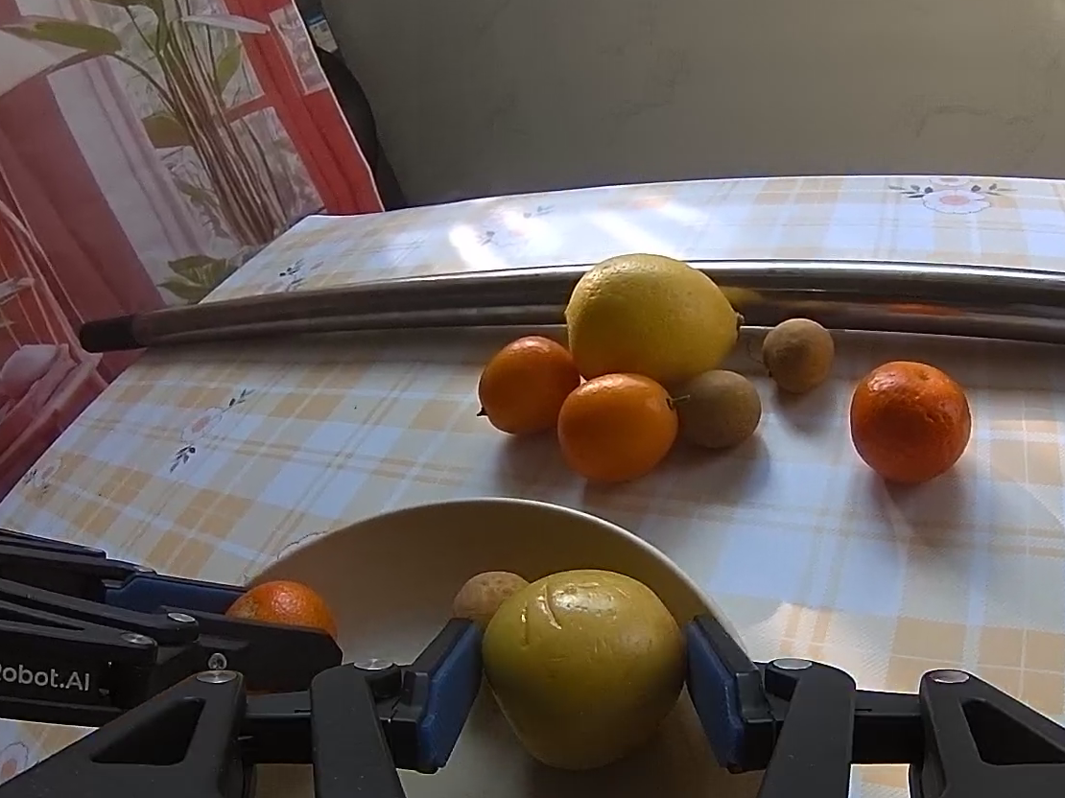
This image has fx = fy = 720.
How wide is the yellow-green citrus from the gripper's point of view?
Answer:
37 millimetres
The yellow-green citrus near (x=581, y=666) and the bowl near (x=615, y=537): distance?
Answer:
73 millimetres
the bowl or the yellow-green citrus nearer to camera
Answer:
The yellow-green citrus
